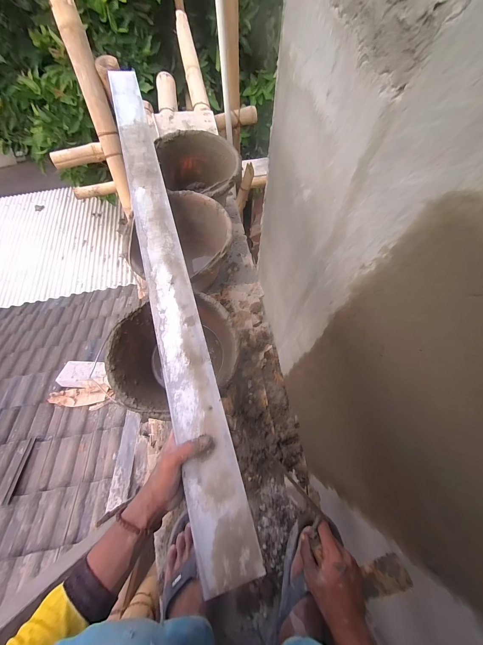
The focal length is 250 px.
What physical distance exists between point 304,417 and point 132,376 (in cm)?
120.6

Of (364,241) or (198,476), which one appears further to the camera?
(364,241)

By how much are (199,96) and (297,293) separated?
948 mm

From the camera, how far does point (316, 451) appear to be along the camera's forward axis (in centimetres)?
137.4

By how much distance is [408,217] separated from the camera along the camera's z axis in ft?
1.542

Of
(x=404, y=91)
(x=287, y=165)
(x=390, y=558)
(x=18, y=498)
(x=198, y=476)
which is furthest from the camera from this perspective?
(x=18, y=498)

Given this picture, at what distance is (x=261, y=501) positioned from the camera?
510 millimetres

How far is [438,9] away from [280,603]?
0.995 meters

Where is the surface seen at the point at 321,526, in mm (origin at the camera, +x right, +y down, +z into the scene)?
(142, 364, 441)

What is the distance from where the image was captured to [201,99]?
102.2cm

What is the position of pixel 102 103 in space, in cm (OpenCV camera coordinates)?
(-50.9, -79.9, 90.3)

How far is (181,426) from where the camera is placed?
1.161 feet

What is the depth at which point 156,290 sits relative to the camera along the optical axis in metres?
0.439

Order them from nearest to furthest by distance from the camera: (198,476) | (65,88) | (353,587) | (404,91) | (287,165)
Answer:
(198,476) < (353,587) < (404,91) < (287,165) < (65,88)

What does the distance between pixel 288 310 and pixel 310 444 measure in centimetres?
78.0

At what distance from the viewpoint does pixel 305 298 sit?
1.148 meters

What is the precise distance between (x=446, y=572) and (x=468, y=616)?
0.065 m

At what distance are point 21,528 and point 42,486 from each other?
8.46 inches

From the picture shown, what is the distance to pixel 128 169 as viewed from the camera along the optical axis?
55.4 cm

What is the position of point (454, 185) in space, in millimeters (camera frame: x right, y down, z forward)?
(323, -207, 374)

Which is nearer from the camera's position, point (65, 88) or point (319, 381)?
point (319, 381)

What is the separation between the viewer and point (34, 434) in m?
1.830

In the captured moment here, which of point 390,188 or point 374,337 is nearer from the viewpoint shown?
point 390,188
